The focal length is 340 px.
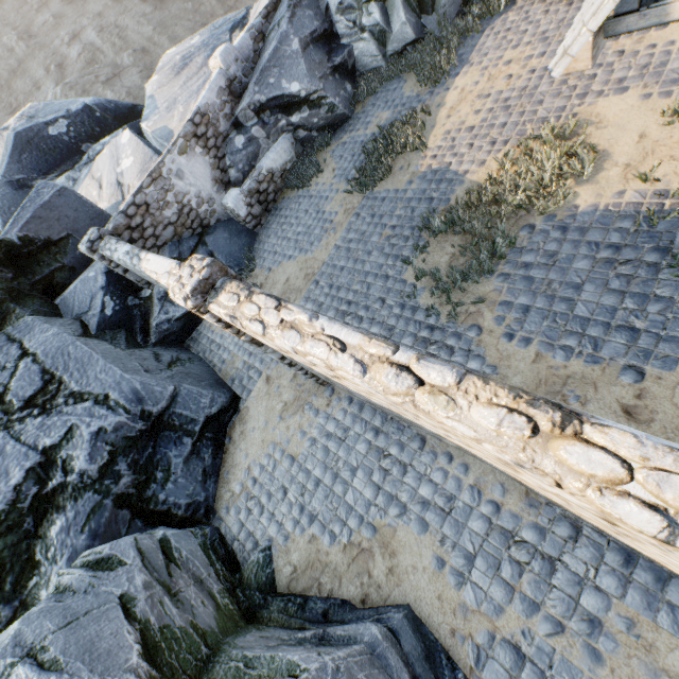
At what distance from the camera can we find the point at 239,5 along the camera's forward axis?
33.4m

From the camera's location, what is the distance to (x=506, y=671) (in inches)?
143

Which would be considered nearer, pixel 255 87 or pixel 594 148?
pixel 594 148

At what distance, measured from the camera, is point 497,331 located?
5277mm

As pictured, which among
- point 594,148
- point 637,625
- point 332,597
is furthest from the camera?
point 594,148

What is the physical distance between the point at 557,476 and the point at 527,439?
215 mm

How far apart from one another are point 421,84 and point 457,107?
1.74 metres

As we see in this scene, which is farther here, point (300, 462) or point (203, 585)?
point (300, 462)

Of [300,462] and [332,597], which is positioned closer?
[332,597]

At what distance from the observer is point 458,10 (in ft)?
31.3

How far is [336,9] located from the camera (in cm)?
1030

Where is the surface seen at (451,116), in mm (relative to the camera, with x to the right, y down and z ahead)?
(2668, -5324, 8094)

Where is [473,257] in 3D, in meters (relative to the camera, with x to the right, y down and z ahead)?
(2.34, -1.44, 5.93)

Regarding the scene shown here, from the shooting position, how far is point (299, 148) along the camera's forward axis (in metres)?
10.9

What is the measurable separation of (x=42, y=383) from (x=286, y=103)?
377 inches

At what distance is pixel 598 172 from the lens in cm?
552

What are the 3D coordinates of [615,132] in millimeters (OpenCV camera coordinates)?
(4611, -3460, 5664)

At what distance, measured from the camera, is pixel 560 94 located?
6.62 m

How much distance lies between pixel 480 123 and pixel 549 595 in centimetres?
847

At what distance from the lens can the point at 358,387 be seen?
3371 millimetres

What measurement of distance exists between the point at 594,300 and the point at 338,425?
171 inches

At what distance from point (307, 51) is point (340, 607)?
43.7 ft

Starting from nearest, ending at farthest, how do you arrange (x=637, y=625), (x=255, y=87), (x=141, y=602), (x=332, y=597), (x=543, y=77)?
(x=637, y=625)
(x=141, y=602)
(x=332, y=597)
(x=543, y=77)
(x=255, y=87)
